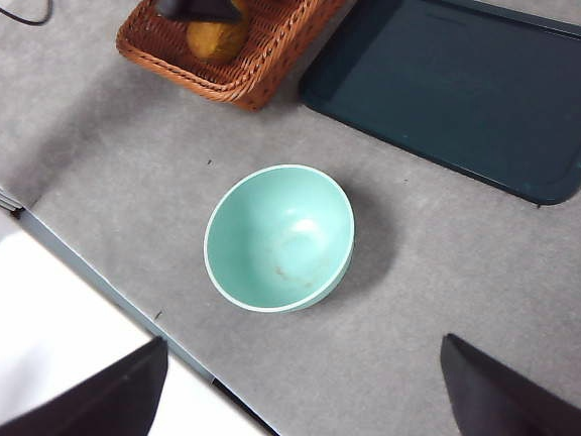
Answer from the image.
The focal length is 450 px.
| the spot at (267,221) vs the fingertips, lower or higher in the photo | higher |
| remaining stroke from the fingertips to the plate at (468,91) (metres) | 0.315 |
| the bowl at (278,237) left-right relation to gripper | left |
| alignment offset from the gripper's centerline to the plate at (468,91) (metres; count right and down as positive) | (0.143, -0.050) |
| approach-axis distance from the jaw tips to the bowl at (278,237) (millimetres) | 269 |
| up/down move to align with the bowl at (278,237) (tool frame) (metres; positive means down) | 0.069 |
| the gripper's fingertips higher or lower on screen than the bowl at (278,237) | lower |
